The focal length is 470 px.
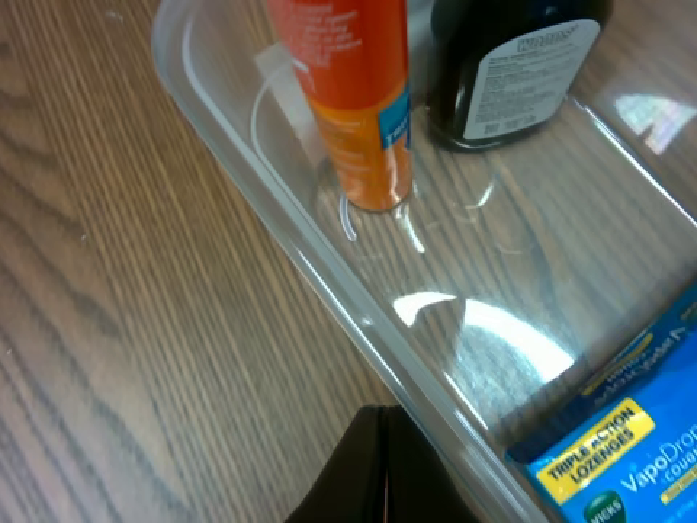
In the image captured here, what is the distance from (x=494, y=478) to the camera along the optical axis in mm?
156

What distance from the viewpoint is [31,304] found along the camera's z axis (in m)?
0.195

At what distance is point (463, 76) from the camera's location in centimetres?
14.0

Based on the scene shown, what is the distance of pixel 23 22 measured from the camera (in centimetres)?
22.2

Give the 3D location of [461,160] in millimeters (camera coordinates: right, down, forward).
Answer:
(46, -41, 187)

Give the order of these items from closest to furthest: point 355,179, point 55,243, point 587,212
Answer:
point 355,179 < point 587,212 < point 55,243

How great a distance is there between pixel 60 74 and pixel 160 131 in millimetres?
56

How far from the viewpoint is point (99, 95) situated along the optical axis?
211 millimetres

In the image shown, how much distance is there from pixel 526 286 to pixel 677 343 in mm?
54

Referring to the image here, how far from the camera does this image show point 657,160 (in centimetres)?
17.9

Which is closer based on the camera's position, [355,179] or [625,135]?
[355,179]

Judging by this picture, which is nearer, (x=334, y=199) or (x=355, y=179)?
(x=355, y=179)

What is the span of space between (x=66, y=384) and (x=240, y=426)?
70 millimetres

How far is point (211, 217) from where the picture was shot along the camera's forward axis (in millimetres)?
194

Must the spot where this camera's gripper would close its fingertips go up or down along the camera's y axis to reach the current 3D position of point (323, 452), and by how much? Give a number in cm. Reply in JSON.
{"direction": "down", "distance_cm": 3.5}

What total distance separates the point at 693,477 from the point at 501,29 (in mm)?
130

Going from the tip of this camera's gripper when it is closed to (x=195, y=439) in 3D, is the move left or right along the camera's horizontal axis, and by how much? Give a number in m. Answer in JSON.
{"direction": "left", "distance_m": 0.062}

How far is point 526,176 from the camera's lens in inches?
7.21

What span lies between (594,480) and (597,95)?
0.148 metres

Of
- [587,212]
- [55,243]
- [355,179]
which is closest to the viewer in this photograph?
[355,179]

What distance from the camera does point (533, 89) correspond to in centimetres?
14.8

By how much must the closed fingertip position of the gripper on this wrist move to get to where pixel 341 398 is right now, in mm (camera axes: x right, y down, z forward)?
(-8, 16, 79)

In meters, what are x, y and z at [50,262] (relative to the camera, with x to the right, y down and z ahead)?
(-0.120, 0.000, 0.198)

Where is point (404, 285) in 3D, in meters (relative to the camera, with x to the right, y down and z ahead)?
(0.022, 0.009, 0.179)

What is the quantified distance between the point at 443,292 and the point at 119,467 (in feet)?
0.446

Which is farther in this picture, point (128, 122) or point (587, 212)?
point (128, 122)

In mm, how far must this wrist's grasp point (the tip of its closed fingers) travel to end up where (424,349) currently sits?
81
